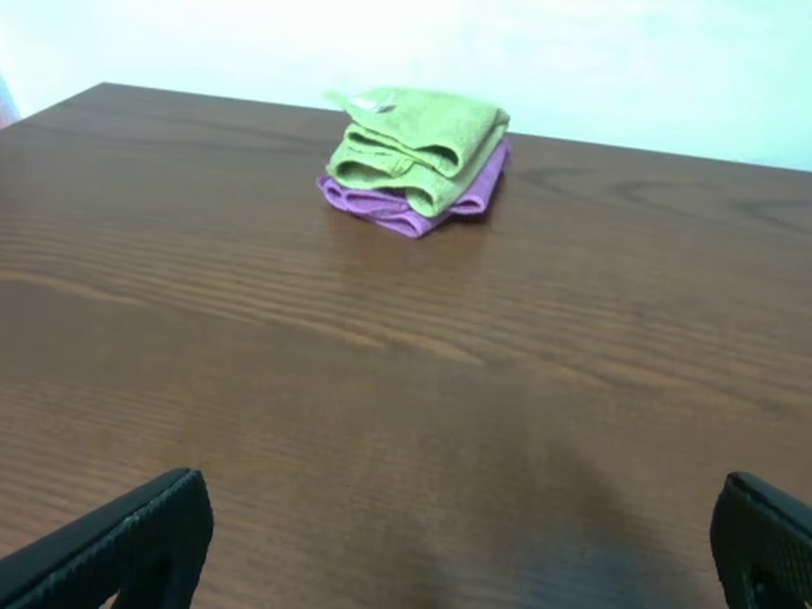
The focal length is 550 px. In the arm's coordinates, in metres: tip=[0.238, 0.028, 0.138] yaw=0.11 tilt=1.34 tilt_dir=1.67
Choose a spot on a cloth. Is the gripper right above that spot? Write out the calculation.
Cloth: at (379, 205)
Where the gripper would land: below the image
Offset right in the image ≈ -0.054 m
Offset up in the image ≈ 0.329 m
Image right, in the arm's axes = (cos(yaw), sin(yaw)) = (cos(0.11), sin(0.11)) = (0.994, 0.110)
Image up, in the arm's axes = (-sin(yaw), cos(yaw)) = (-0.110, 0.994)
Move = offset right · image right + offset up · image up = -0.054 · (0.994, 0.110) + 0.329 · (-0.110, 0.994) = (-0.090, 0.321) m
Target = tip + move = (0.238, 0.028) + (-0.090, 0.321) = (0.148, 0.349) m
Length of the move = √((-0.090)² + 0.321²) = 0.333 m
Lined up (within 0.02 m)? 0.333 ≥ 0.02, so no
